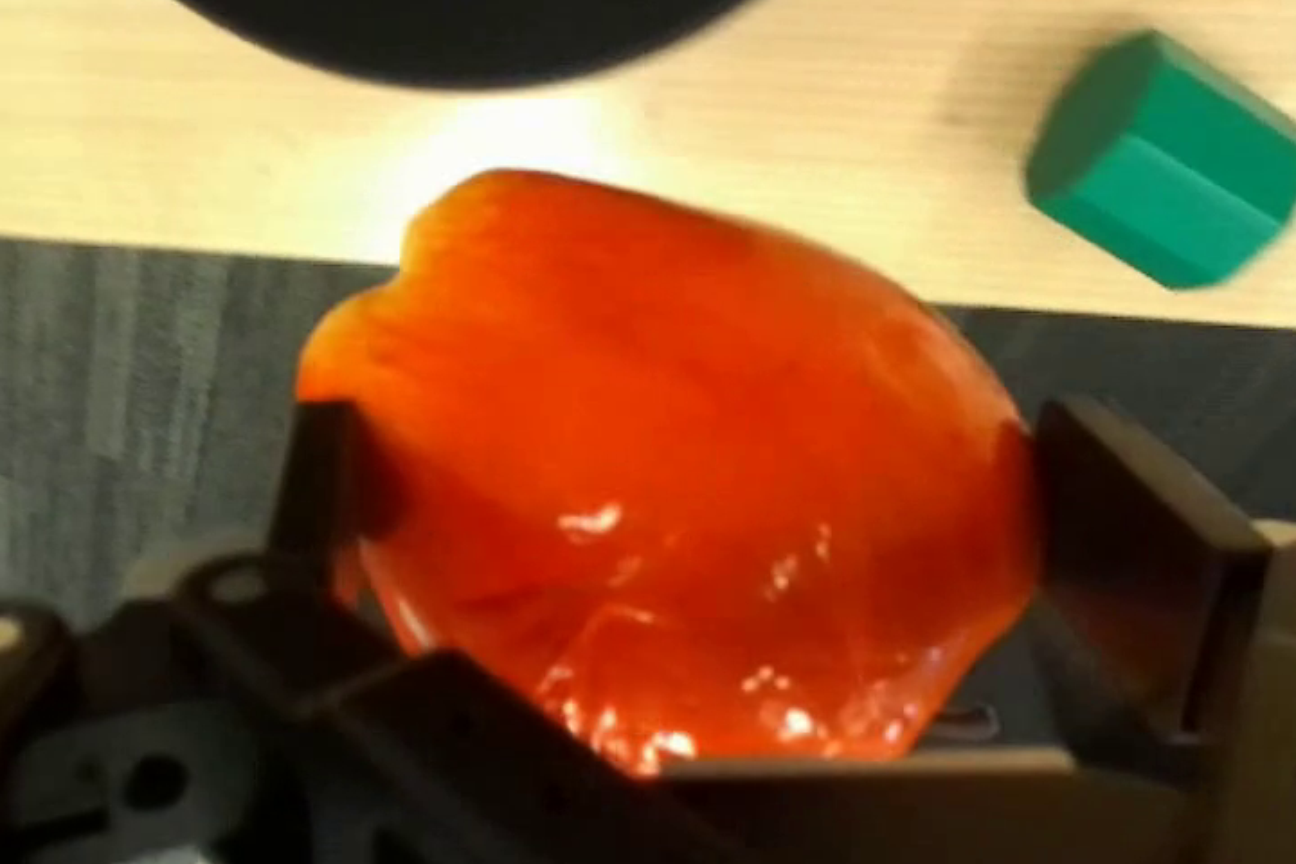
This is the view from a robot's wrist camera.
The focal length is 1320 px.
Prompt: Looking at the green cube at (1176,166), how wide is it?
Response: 5.4 centimeters.

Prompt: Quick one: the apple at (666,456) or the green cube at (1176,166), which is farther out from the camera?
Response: The green cube.

